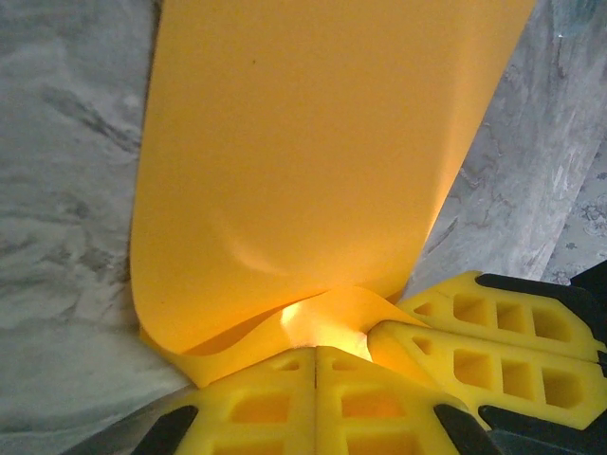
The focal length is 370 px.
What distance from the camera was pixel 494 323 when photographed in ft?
0.375

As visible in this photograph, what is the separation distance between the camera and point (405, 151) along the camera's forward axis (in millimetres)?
99

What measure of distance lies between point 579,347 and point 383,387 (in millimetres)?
76

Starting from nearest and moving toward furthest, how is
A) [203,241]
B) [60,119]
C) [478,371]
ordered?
[60,119]
[203,241]
[478,371]

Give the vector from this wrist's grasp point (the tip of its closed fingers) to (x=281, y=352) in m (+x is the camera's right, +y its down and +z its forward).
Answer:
(-0.008, -0.006, -0.007)

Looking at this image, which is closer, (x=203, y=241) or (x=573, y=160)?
(x=203, y=241)

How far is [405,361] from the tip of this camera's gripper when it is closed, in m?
0.030

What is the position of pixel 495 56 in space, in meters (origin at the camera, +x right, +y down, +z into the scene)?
(0.061, -0.056, 0.121)

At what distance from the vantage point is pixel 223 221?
0.063 m

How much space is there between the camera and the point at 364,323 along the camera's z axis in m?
0.114

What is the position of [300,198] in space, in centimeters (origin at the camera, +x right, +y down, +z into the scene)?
(-0.2, -0.6, 7.5)

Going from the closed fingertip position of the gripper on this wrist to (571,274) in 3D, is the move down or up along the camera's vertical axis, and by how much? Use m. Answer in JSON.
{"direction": "down", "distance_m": 0.040}

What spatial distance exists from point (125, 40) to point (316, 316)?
73mm

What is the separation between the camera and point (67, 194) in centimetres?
4.4

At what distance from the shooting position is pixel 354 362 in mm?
80

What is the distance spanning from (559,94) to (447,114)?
0.152m

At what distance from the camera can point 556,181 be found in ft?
1.050

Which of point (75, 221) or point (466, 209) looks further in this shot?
point (466, 209)

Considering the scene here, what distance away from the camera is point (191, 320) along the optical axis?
6.6cm

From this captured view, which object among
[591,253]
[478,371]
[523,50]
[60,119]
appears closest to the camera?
[60,119]

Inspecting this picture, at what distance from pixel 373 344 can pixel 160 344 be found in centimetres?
7.3

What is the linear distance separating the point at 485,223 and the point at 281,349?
0.147m

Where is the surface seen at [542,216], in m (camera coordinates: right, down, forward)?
(0.212, -0.010, 0.334)

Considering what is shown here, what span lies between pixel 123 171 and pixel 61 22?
1.7cm

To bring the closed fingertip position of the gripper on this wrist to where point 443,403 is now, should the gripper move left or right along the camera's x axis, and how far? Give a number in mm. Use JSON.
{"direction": "right", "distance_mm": 22}

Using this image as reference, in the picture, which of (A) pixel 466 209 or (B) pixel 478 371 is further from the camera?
(A) pixel 466 209

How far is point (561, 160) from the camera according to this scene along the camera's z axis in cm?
29.7
